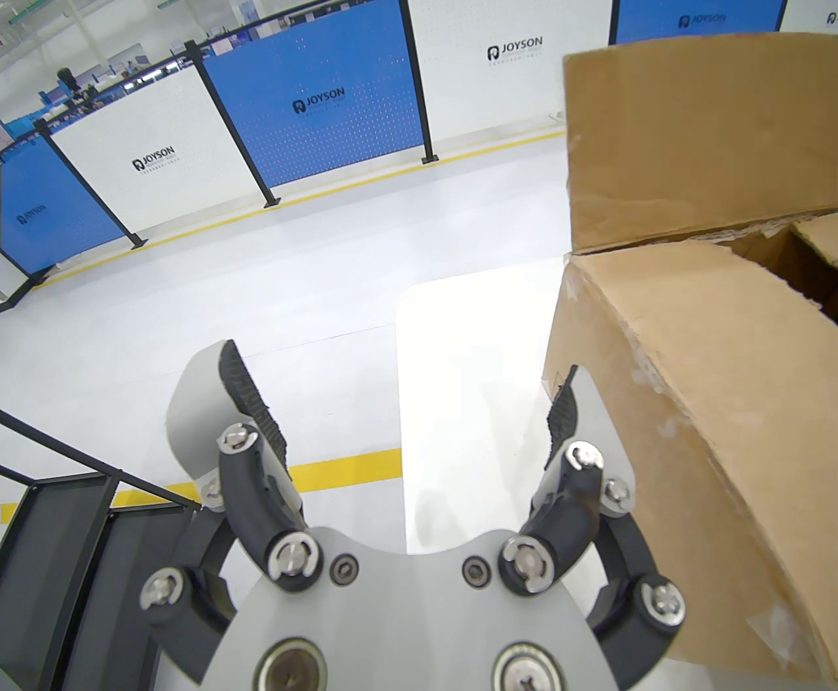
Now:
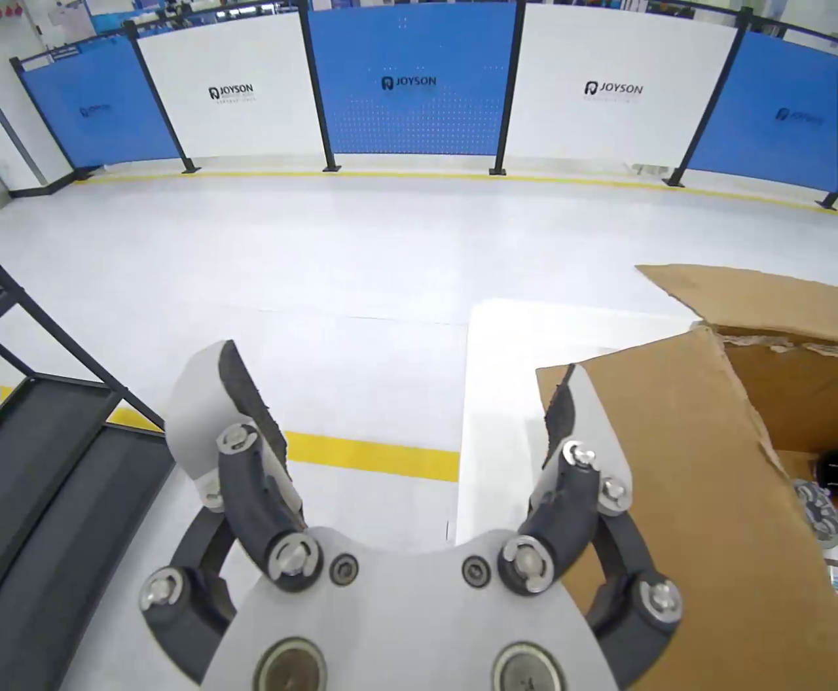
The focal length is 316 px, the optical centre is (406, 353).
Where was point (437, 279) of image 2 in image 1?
[397, 279]
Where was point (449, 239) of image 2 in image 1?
[400, 237]
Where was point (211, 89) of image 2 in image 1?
[134, 161]
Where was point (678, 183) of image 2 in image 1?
hidden
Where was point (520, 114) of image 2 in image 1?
[434, 98]
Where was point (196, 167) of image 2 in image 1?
[143, 240]
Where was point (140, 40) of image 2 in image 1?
[54, 135]
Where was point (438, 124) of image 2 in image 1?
[359, 130]
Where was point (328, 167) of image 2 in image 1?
[269, 202]
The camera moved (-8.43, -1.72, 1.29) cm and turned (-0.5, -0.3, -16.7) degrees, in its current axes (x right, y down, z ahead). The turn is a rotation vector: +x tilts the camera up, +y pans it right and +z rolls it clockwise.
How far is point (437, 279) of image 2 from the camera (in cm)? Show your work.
Same point in image 1: (397, 279)
Lens distortion: small
With the camera's turn undone = (397, 279) rotated by (0.5, 0.3, 16.7) degrees = (421, 277)
Shift in x = 421 - 437 = -16 px
Pixels from centre = 421 - 406 = 15 px
Depth = (focal length * move right - pixels from centre * move ahead) / shift = (316 * (-8.43) - 15 * 1.29) / (-16) = (-2663.88 - 19.35) / (-16) = -2683.23 / (-16) = 167.7 cm
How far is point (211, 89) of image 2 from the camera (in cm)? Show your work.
Same point in image 1: (134, 161)
Lens distortion: too large to triangulate
Estimated depth ≈ 243.7 cm
